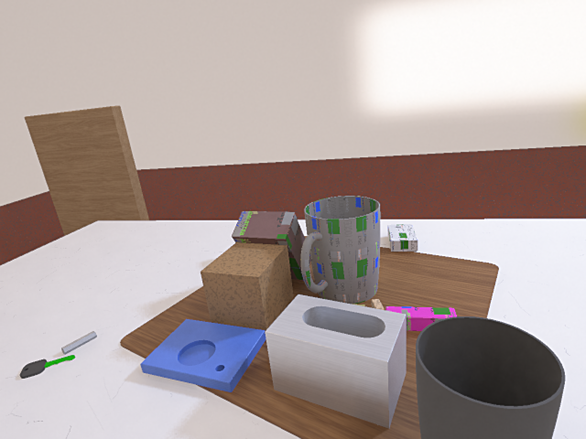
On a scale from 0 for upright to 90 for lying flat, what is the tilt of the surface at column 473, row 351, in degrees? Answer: about 2°
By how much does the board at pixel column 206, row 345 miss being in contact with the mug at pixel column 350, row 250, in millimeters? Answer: about 71 millimetres
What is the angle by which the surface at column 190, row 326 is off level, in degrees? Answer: about 0°
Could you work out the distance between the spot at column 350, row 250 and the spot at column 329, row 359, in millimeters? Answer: about 158 millimetres
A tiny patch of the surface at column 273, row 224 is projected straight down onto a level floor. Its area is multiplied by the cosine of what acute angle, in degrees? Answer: about 31°
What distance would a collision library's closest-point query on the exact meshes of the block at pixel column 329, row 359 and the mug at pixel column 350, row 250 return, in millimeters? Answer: about 54 millimetres
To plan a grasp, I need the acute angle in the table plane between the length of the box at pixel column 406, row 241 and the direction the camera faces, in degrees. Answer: about 12°
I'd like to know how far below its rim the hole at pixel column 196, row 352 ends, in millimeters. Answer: about 6 millimetres
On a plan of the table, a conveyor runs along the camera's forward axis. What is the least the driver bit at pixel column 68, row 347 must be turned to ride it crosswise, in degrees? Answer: about 51°
